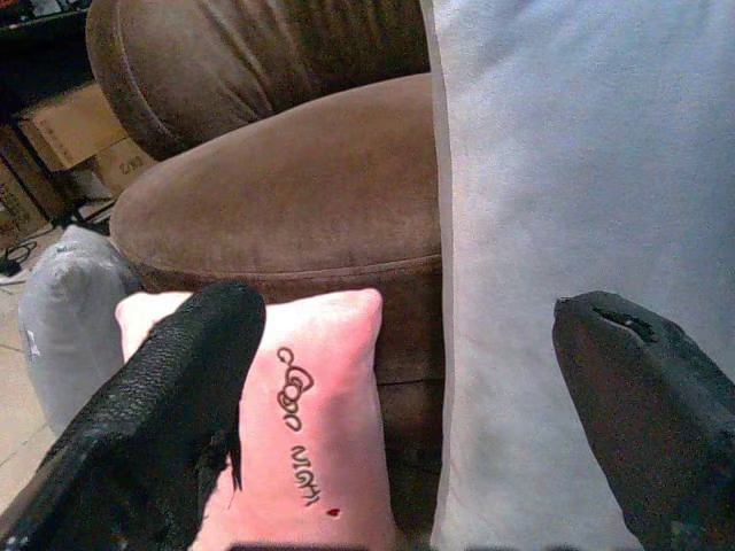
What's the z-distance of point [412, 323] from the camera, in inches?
16.2 in.
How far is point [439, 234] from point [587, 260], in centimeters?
15.7 cm.
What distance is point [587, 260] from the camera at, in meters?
0.221 m.
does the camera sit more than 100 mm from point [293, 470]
Yes.
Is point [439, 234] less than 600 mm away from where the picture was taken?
Yes.
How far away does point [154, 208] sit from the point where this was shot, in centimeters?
52.4 cm.
